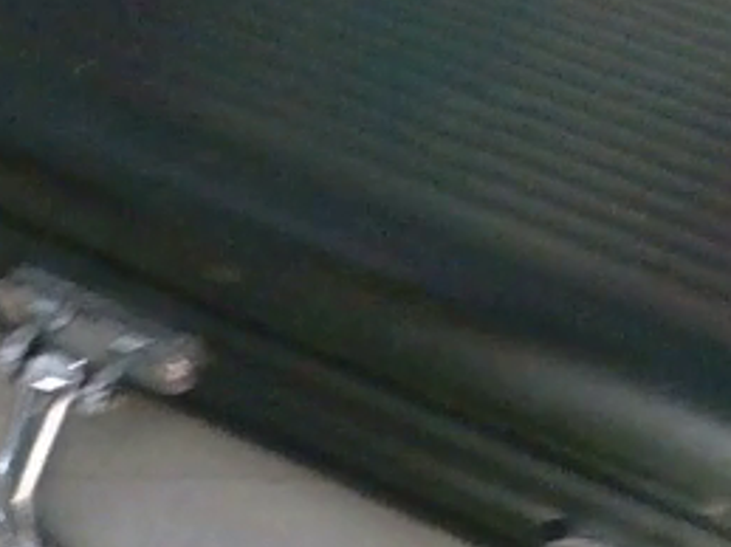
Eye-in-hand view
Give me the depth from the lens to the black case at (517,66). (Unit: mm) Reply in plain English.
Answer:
It's 165 millimetres away.
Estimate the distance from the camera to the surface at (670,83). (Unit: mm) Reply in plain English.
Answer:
Roughly 167 millimetres.
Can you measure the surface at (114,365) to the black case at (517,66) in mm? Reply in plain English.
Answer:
Close to 74 millimetres.
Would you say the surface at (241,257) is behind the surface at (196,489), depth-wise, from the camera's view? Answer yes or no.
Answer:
No
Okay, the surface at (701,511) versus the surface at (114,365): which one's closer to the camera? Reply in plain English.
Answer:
Pretty sure it's the surface at (701,511).
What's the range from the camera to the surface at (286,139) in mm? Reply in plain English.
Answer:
That's 150 millimetres.
